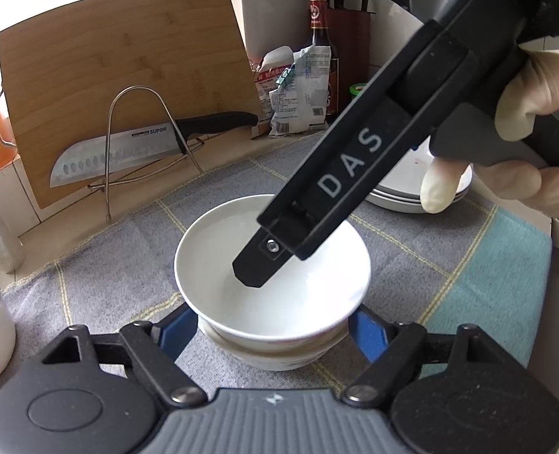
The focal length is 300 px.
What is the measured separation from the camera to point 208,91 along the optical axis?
1.252 feet

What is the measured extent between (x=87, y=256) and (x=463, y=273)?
39.2 cm

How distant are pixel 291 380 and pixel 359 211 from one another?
0.662 ft

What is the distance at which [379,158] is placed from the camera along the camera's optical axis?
6.3 centimetres

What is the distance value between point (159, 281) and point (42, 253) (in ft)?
0.65

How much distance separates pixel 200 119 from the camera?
0.36 metres

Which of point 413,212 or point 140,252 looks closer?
point 140,252

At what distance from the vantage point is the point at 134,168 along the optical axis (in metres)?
0.36

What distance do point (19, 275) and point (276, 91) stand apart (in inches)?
18.24

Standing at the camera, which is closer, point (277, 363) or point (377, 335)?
point (377, 335)

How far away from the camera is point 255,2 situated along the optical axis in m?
0.43

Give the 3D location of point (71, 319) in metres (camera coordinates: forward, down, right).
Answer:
(0.218, 0.084, -0.193)

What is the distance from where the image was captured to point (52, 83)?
0.809 feet

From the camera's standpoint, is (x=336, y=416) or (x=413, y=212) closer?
(x=336, y=416)

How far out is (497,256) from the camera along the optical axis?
256 millimetres

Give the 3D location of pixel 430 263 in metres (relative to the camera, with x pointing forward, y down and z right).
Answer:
(0.257, 0.033, 0.144)

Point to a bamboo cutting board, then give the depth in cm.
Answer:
(94, 67), 27.6 cm

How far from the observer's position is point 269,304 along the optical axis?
6.85 inches

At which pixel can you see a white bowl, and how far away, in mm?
(214,263), 172 mm
